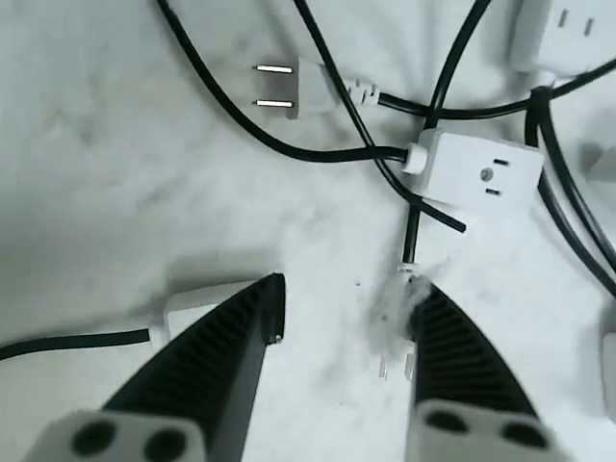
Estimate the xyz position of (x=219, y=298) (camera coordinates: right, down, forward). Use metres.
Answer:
(-0.038, 0.027, 0.171)

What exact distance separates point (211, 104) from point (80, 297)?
0.313 ft

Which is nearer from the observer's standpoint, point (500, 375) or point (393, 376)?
point (500, 375)

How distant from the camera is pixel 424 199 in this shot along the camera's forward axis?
0.188 metres

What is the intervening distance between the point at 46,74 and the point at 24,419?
0.465 feet

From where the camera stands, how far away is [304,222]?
0.186 metres

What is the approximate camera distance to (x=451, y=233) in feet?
0.642

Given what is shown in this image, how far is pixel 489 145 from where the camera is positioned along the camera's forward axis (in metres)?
0.167

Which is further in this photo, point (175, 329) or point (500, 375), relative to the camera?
point (175, 329)

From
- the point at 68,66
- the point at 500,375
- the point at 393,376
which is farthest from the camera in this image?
the point at 393,376

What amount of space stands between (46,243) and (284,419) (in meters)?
0.126

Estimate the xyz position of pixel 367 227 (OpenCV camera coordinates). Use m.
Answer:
(0.022, -0.002, 0.190)

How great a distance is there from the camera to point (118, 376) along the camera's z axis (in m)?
0.186

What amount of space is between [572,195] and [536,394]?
9.9cm

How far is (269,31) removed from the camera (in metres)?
0.172

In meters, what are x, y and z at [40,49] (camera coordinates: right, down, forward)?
(-0.104, -0.068, 0.163)

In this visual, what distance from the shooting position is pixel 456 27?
0.182 m

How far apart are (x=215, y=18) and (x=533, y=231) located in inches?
6.50

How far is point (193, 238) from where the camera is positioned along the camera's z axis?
181 mm

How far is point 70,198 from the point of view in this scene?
17.2 centimetres

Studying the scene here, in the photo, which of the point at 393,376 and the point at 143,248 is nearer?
the point at 143,248

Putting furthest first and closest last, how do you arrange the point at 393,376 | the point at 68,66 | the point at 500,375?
the point at 393,376 > the point at 68,66 > the point at 500,375

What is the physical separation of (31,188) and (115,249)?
1.53 inches
